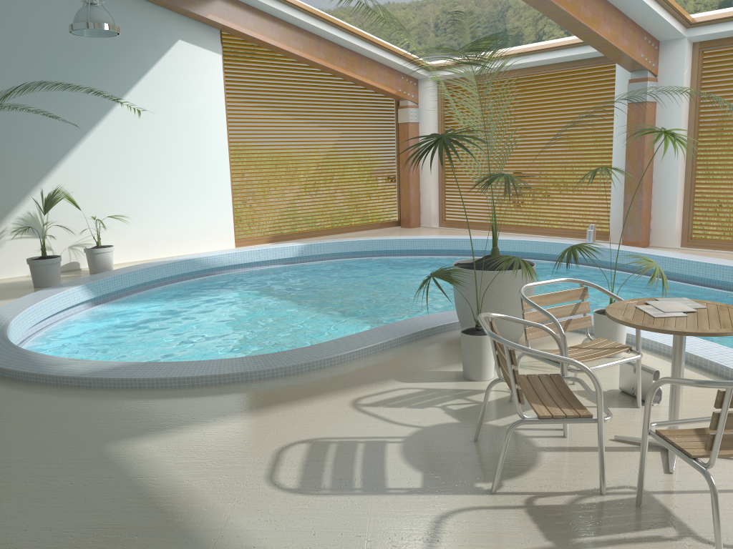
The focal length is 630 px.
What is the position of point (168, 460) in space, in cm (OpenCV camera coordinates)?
(-103, 97, 332)

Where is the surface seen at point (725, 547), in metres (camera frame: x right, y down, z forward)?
(1.38, 1.06, 2.45)

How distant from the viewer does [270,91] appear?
11784 mm

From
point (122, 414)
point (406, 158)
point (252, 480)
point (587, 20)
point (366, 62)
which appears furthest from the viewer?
point (406, 158)

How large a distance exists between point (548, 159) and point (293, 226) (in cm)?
901

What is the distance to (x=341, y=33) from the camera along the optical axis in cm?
1128

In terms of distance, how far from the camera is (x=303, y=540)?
2586 mm

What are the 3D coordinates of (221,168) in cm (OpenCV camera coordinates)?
(-246, -181, 1078)

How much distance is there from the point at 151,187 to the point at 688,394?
8.40 meters

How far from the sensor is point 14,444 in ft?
11.7

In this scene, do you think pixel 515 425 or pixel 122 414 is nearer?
pixel 515 425

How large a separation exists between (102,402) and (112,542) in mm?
1706

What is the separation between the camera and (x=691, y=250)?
9.42m

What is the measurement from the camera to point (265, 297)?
8.41m

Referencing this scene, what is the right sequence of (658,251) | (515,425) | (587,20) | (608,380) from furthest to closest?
1. (658,251)
2. (587,20)
3. (608,380)
4. (515,425)

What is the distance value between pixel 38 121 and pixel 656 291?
8.62 m

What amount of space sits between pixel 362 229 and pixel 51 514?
10654 millimetres

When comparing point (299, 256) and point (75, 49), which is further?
point (299, 256)

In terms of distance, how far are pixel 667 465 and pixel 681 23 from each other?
25.9ft

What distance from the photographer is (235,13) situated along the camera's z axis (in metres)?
10.3

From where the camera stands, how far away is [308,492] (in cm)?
296

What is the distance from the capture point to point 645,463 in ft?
8.86

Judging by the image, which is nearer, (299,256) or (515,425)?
(515,425)
